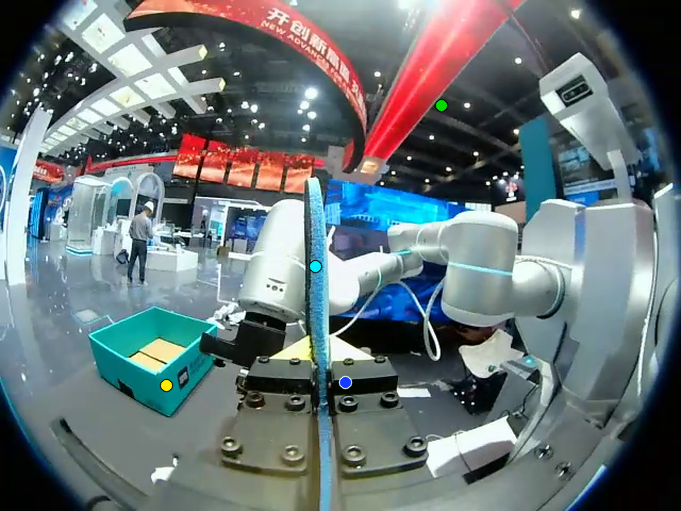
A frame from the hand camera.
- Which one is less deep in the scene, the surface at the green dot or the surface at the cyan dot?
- The surface at the cyan dot
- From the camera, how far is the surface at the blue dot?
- 0.08 meters
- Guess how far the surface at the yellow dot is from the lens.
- 0.35 meters
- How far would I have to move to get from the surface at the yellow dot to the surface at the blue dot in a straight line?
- 0.54 meters
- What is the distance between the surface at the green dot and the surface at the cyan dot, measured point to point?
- 6.19 meters
